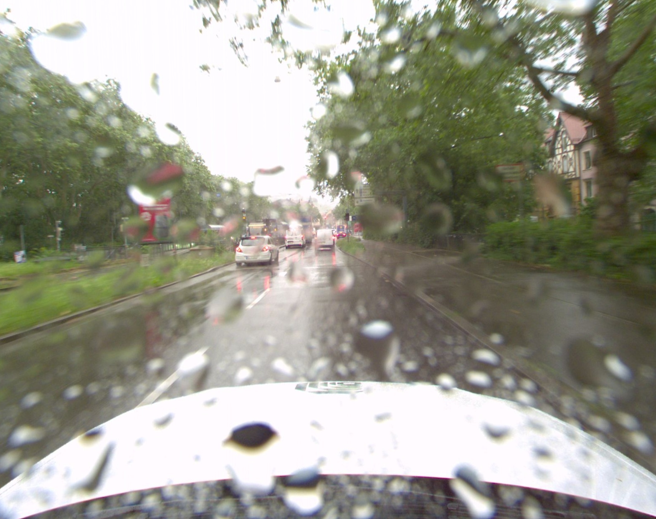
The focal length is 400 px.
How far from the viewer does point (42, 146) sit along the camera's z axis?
105 feet

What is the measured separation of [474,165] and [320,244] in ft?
48.1

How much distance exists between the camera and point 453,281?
10.9 meters

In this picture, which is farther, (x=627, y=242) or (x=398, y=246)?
(x=398, y=246)

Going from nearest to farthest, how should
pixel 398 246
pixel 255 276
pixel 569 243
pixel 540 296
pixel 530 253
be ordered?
pixel 540 296 < pixel 569 243 < pixel 530 253 < pixel 255 276 < pixel 398 246

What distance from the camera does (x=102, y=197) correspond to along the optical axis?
4538 cm

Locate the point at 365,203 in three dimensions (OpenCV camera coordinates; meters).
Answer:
(3.33, -4.94, 35.82)

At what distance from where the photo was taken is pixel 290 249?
41368 millimetres

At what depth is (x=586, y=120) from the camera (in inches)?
379

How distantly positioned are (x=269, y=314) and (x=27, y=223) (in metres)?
46.8

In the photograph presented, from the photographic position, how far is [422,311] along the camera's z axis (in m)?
7.63

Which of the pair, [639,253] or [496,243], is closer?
[639,253]

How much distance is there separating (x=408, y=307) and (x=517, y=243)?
837 centimetres

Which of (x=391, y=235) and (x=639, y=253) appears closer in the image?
(x=639, y=253)

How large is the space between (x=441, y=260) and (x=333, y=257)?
17.9 metres

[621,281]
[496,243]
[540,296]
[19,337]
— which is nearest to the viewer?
[19,337]

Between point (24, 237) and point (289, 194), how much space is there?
3119 cm

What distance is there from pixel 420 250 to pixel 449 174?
17.2ft

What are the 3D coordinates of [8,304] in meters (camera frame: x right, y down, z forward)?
(-5.92, 0.81, 7.52)

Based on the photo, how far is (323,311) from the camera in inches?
304

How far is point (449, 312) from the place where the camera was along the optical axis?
23.5 feet

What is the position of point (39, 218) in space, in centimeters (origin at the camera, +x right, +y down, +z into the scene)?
(-3132, -441, 4339)

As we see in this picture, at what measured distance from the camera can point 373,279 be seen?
120 feet
